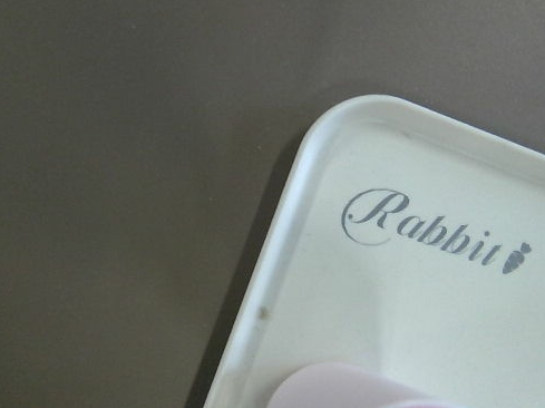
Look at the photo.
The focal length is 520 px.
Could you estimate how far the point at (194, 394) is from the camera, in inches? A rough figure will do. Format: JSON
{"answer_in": 9}

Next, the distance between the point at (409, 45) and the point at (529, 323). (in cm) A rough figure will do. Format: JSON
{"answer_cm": 14}

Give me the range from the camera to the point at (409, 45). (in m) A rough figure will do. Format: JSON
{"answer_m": 0.23}

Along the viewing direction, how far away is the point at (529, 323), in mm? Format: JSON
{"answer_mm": 238}

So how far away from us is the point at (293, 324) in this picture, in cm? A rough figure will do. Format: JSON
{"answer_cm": 23}

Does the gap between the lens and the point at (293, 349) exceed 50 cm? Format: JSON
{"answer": false}

